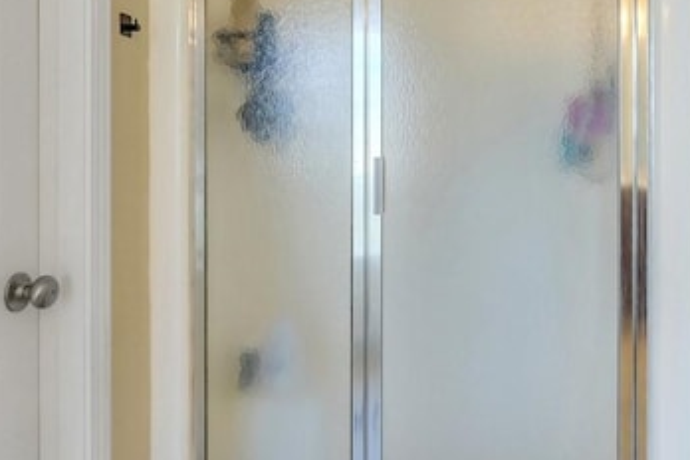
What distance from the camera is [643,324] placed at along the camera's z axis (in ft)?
4.90

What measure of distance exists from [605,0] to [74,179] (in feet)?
3.78

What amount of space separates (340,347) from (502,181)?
53 centimetres

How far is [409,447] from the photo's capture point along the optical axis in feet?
5.27

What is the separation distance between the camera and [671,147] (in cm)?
145

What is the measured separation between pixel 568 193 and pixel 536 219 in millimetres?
93

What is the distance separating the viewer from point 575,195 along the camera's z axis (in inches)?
60.3

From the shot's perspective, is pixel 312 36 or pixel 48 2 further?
pixel 312 36

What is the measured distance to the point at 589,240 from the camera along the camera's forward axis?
153 centimetres

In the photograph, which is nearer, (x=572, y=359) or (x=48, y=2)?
(x=48, y=2)

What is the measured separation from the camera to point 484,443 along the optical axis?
1.58 metres

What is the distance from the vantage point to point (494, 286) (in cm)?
157

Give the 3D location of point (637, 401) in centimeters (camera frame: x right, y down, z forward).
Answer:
(66, 38, 150)

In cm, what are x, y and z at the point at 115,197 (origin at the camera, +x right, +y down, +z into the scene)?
(-44, -6, 142)

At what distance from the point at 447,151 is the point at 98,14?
2.45 feet

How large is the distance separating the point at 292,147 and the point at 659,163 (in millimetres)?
821

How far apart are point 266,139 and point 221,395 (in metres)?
0.60

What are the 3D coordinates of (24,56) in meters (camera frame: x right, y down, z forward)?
(-0.52, -0.29, 1.23)

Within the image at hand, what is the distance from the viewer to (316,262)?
1.62 meters

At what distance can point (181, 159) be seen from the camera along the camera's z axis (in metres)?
1.61
